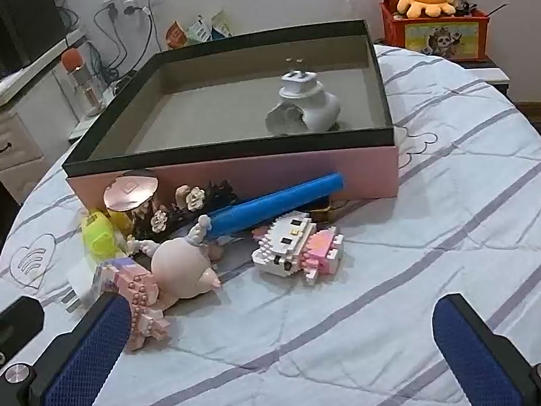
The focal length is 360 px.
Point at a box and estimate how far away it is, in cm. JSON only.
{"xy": [456, 37], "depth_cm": 96.3}
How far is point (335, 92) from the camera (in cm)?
37.9
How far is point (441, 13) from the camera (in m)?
0.936
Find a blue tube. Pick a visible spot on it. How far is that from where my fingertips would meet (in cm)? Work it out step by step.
Where the fingertips would meet: at (282, 294), depth ≈ 12.9 cm
Blue tube: at (235, 217), depth ≈ 23.4 cm
Forward = object depth - fingertip depth = 23.4 - 12.9 = 10.5 cm
Right of the fingertips ≈ -3.0 cm
Down from the fingertips ≈ -2.1 cm
Straight-line distance = sqrt(forward^2 + right^2 + down^2) = sqrt(10.5^2 + (-3.0)^2 + (-2.1)^2) = 11.1 cm
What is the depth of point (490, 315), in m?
0.175
